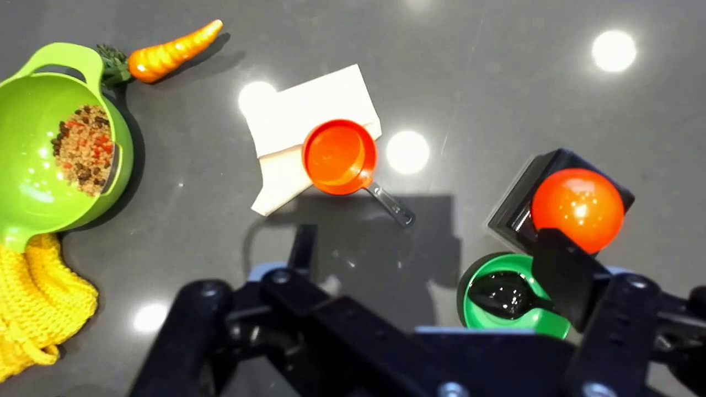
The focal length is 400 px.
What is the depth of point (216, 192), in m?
0.54
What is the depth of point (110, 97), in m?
0.56
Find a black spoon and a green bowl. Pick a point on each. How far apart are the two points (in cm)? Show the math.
Black spoon: at (498, 295), depth ≈ 49.3 cm
Green bowl: at (32, 182), depth ≈ 52.5 cm
Difference across the image ≈ 60.8 cm
Depth difference = 52.5 - 49.3 = 3.2 cm
Straight-line distance = √(difference across the image² + depth difference²) = √(60.8² + 3.2²) = 60.9 cm
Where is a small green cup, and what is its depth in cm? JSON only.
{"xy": [537, 321], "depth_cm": 50.6}
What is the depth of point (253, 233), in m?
0.54
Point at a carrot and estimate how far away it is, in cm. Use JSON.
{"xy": [174, 52], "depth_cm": 52.1}
